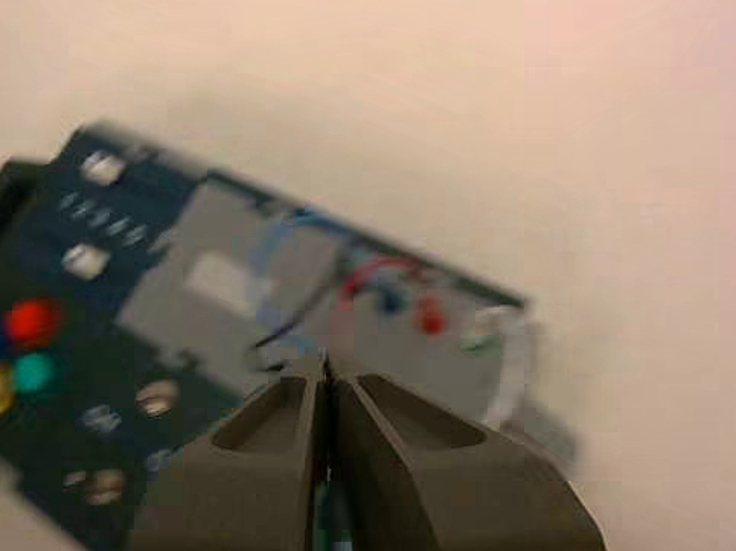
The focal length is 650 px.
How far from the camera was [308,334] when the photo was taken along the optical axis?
0.341 m

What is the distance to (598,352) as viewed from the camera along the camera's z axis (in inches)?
15.74

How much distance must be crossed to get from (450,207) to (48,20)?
16.96 inches

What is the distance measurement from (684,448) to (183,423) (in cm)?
27.1

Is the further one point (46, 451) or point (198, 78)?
point (198, 78)

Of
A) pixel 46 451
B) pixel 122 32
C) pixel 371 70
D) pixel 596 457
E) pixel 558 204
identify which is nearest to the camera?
pixel 46 451

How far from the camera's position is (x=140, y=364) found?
35.0cm

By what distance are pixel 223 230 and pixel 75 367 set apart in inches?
4.57

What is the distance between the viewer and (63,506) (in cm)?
32.9

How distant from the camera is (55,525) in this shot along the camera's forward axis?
32.6cm

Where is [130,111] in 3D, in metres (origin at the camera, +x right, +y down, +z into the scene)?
(-0.200, -0.138, 0.522)

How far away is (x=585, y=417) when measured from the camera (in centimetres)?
38.8

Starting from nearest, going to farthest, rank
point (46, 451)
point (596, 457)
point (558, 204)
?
point (46, 451) → point (596, 457) → point (558, 204)

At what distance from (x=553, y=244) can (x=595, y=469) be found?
0.137m

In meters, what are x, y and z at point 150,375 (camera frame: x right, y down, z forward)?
(-0.120, 0.055, 0.347)

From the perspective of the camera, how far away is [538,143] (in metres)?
0.452

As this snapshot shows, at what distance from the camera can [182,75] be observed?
20.74 inches

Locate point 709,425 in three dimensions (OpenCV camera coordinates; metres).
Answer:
(0.184, 0.082, 0.378)

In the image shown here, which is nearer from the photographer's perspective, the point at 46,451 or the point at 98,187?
the point at 46,451

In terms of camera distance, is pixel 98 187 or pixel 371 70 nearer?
pixel 98 187

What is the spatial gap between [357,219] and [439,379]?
0.164 meters

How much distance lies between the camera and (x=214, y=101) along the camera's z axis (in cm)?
51.1

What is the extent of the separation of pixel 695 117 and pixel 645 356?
0.164 metres
